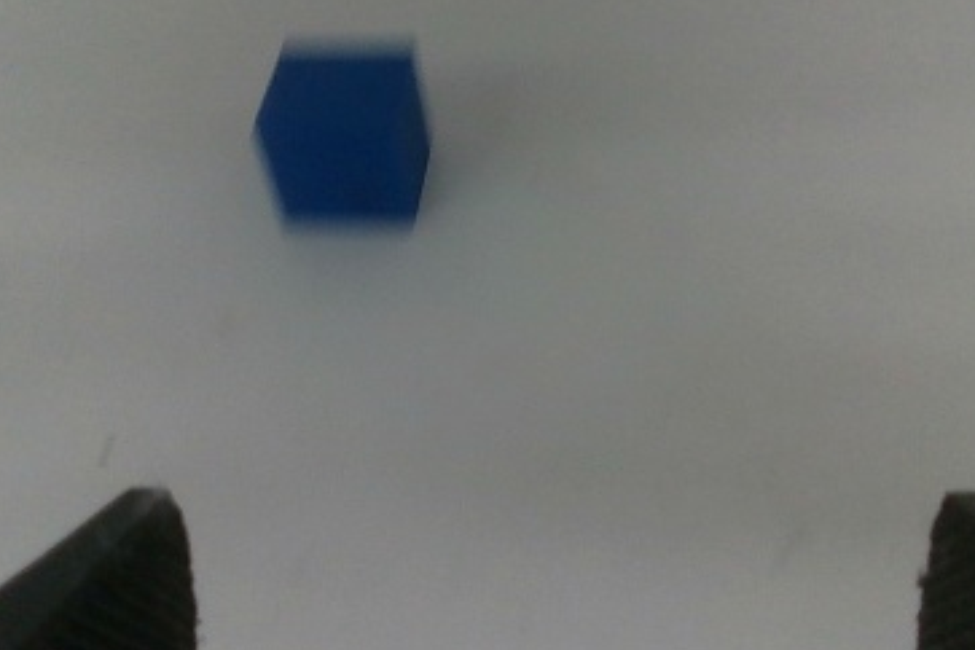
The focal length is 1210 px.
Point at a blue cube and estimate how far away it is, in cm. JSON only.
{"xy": [342, 130], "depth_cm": 41.3}
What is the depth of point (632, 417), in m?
0.377
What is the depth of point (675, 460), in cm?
36.6
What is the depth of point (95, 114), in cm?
49.6
